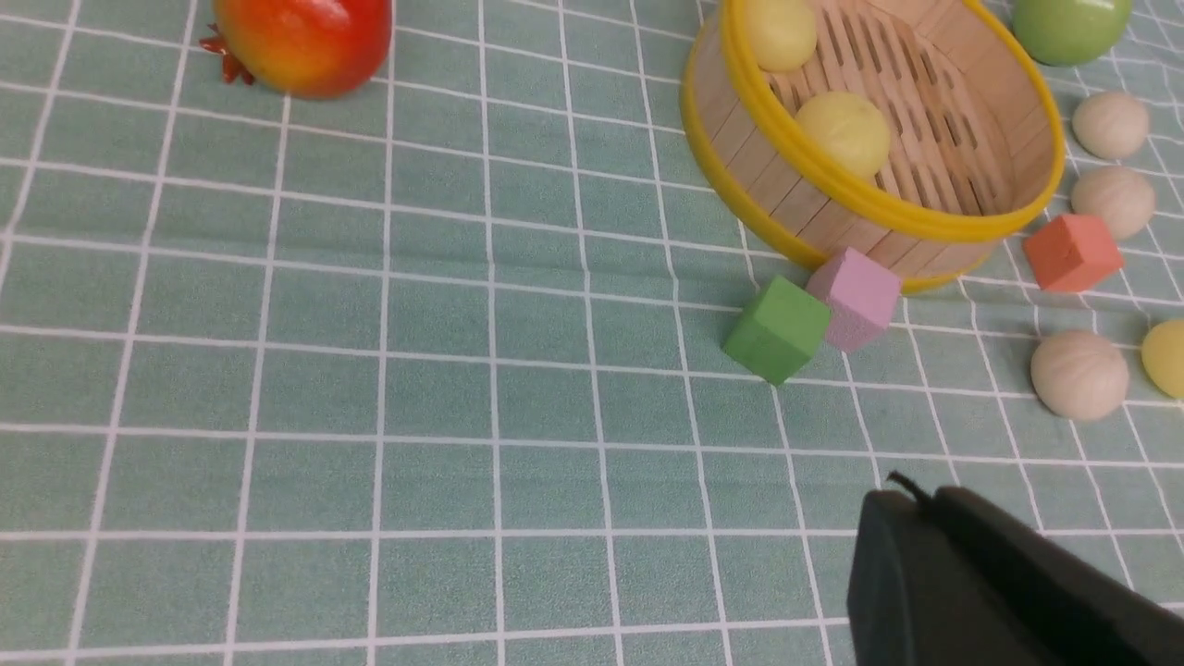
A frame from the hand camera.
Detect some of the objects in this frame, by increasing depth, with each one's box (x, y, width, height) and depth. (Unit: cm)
1. green cube: [723, 276, 109, 109], 40.8 cm
2. pink cube: [807, 248, 95, 105], 43.7 cm
3. yellow ball: [796, 91, 96, 88], 45.1 cm
4. beige ball: [1030, 330, 99, 91], 46.9 cm
5. red cube: [1023, 214, 101, 78], 52.3 cm
6. round wooden bowl: [681, 0, 384, 291], 53.7 cm
7. beige ball: [1070, 166, 86, 74], 55.2 cm
8. beige ball: [1071, 91, 79, 69], 59.5 cm

